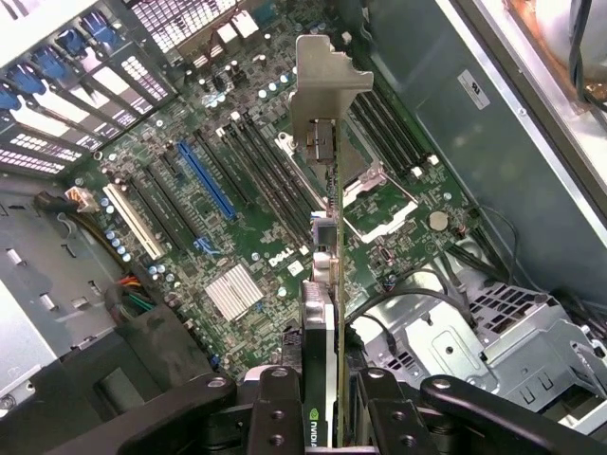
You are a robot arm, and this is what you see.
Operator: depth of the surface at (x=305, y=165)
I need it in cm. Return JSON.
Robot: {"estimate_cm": 37.7}
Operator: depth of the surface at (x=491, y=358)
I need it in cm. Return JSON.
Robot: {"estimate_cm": 30.4}
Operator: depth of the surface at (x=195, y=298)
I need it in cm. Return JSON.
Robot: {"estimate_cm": 37.6}
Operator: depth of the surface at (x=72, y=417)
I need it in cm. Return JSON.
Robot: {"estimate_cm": 22.8}
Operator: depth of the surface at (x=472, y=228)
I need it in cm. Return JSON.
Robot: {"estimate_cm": 38.5}
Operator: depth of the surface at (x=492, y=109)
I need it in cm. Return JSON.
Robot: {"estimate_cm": 26.1}
